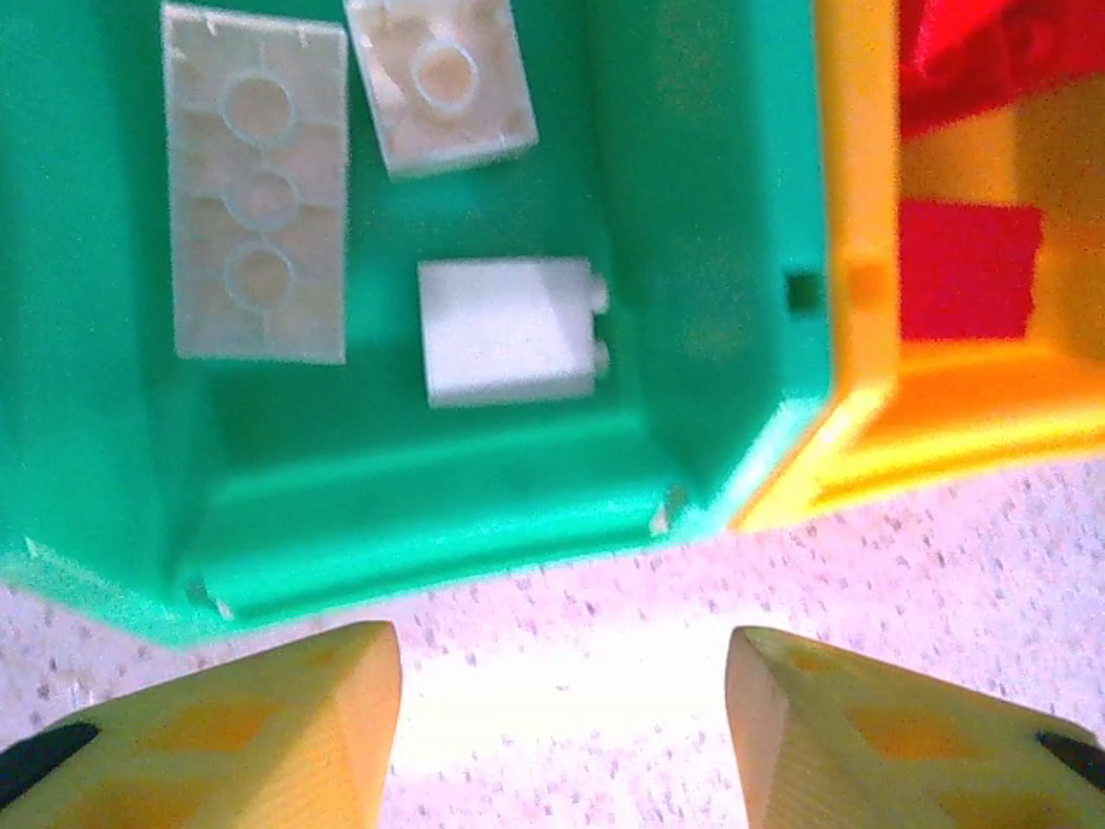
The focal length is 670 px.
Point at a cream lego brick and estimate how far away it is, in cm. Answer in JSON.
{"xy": [254, 85], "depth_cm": 12.5}
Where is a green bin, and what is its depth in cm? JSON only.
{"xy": [190, 499], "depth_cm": 13.3}
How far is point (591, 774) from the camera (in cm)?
19.5
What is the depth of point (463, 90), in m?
0.134
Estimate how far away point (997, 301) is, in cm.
15.5
